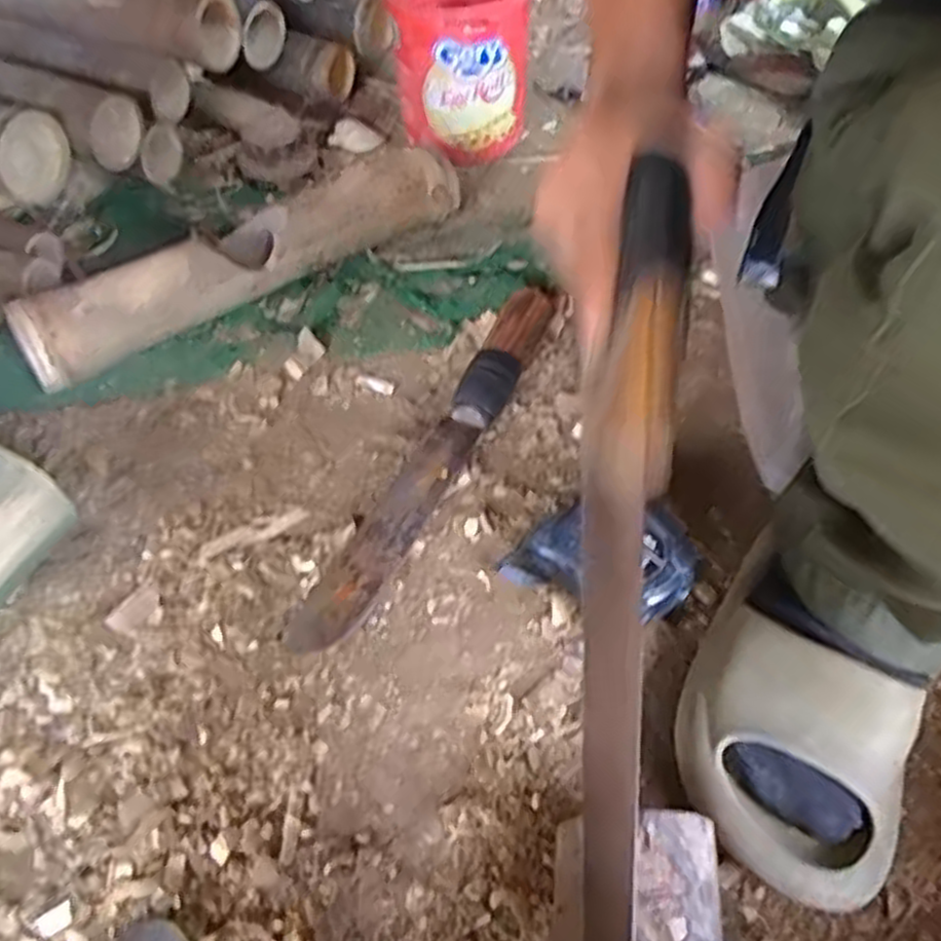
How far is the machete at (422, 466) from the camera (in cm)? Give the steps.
Opposite edges: (549, 292), (302, 653)
Real span ≈ 31.3 cm
Apparent span = √((549 − 302)² + (653 − 292)²) = 437 px
Focal length ≈ 800 px
Distance from the camera = focal length × real span / apparent span = 800 × 31.3 / 437 = 57.3 cm
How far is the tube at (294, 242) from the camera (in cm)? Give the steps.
Opposite edges: (21, 353), (455, 172)
Real span ≈ 39.7 cm
Apparent span = √((455 − 21)² + (353 − 172)²) = 470 px
Distance from the camera = focal length × real span / apparent span = 800 × 39.7 / 470 = 67.6 cm
